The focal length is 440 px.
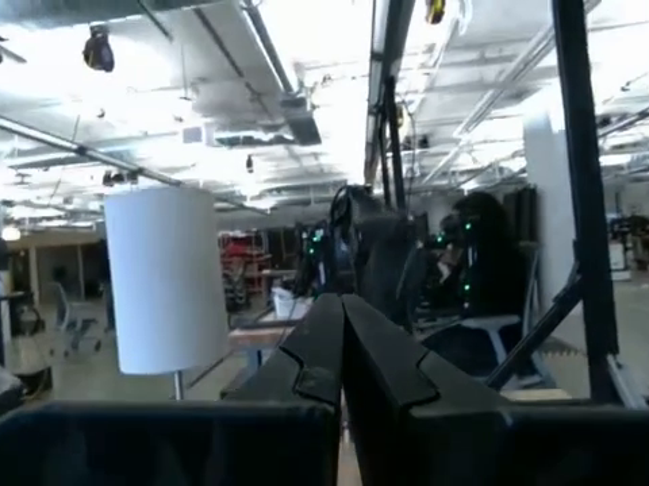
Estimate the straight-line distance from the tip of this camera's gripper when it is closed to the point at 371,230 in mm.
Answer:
469

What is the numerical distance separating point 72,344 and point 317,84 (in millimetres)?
4225

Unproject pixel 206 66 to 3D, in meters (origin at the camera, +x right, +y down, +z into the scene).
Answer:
(-1.148, -1.706, 4.182)

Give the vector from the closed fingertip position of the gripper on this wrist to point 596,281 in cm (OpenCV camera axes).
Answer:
(42.3, 4.1, 59.6)

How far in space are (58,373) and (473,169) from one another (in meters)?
5.206

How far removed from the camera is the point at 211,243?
630 millimetres

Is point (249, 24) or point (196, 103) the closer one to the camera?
point (249, 24)

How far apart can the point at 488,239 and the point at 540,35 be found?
3.006m

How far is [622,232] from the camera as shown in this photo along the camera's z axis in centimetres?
519.8

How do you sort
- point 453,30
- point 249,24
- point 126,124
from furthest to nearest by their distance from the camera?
point 126,124 > point 453,30 > point 249,24

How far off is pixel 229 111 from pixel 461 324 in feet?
13.001

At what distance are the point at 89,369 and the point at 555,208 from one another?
5118mm

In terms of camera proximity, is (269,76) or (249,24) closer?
(249,24)

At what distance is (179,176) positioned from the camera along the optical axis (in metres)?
5.645

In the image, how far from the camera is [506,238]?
87.99 inches

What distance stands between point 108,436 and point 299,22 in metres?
3.952

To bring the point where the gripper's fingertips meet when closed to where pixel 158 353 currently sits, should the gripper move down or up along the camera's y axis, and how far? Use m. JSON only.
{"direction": "down", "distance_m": 0.126}

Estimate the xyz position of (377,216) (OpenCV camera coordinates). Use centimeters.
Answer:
(7.0, -3.5, 58.7)

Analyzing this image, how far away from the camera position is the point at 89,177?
17.857 feet

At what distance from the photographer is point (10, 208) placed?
198.61 inches

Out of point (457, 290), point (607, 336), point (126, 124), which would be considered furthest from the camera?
point (126, 124)

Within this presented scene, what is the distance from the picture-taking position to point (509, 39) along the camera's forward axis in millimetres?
4172

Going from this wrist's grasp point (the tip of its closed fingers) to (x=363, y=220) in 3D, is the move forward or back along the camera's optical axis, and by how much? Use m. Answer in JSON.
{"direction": "forward", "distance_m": 0.484}

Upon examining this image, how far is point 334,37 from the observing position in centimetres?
380.9

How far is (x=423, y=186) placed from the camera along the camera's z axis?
543.8cm

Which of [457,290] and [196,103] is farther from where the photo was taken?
[196,103]

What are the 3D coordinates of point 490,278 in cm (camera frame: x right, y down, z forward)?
(79.8, 17.4, 215.8)
